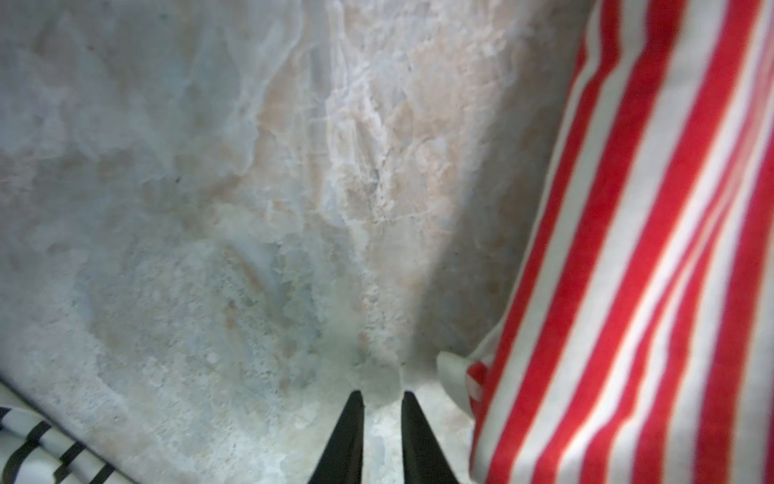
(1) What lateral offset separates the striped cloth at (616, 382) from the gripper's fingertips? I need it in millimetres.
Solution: Right 50 millimetres
